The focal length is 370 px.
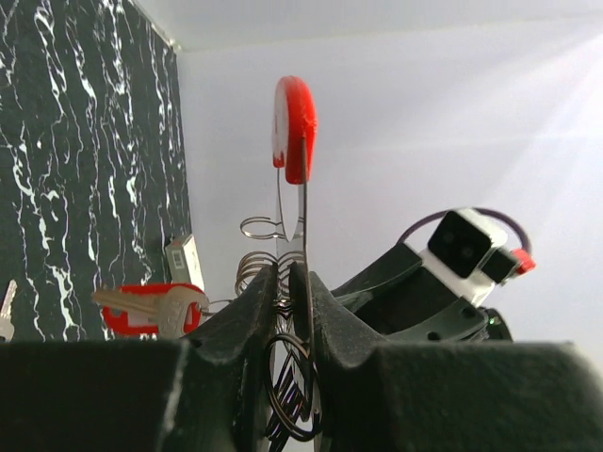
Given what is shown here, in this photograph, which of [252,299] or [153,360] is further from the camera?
[252,299]

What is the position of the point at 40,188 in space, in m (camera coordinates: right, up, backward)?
(-0.234, 0.036, -0.335)

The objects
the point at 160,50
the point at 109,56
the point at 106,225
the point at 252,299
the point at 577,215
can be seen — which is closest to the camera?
the point at 252,299

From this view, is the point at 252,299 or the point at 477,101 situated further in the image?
the point at 477,101

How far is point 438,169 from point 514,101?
0.678ft

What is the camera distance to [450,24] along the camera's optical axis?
2.453ft

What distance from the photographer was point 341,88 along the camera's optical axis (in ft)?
2.518

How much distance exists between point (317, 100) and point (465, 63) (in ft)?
1.028

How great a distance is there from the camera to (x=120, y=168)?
48.3cm

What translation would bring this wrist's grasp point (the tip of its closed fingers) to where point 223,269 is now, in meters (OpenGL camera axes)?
(-0.150, -0.069, -0.641)

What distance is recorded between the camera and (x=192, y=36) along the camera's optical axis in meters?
0.729

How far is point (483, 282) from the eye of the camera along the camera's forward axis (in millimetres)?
258

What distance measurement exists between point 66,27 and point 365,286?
0.417 m

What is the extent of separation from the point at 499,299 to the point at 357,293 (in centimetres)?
64.8

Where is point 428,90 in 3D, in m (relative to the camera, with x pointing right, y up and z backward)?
(0.275, 0.283, -0.755)

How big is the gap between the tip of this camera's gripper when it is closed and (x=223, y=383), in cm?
10.3

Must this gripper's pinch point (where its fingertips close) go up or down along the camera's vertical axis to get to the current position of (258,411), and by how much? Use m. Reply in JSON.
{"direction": "down", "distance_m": 0.021}

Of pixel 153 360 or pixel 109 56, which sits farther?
pixel 109 56

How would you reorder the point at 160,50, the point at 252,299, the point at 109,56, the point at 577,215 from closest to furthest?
the point at 252,299 → the point at 109,56 → the point at 160,50 → the point at 577,215

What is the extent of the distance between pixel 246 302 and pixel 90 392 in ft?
0.235

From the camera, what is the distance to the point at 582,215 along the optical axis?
73.3 centimetres

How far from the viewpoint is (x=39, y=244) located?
329mm

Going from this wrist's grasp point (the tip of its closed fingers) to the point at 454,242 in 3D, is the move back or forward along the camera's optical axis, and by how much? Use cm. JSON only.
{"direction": "forward", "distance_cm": 11.6}

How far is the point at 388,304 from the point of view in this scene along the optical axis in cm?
25.4

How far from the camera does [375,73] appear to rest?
2.503ft

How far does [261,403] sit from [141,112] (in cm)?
56.9

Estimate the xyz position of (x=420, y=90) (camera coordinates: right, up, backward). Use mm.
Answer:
(259, 283, -756)
